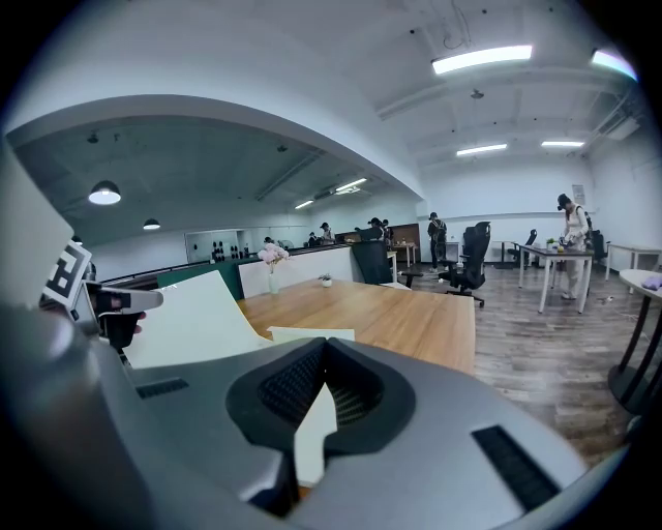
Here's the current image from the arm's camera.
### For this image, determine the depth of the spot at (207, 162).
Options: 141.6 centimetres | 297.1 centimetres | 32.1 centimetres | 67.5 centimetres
297.1 centimetres

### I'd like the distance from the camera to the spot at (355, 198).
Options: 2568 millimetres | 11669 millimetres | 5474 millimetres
5474 millimetres

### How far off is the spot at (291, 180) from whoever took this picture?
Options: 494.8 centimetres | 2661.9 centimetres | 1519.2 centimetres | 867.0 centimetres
494.8 centimetres

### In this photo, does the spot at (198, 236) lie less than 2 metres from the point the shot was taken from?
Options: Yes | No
No

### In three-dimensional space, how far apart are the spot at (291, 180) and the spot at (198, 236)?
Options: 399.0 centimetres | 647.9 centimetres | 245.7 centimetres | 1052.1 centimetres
399.0 centimetres

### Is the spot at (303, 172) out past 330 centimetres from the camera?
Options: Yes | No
Yes

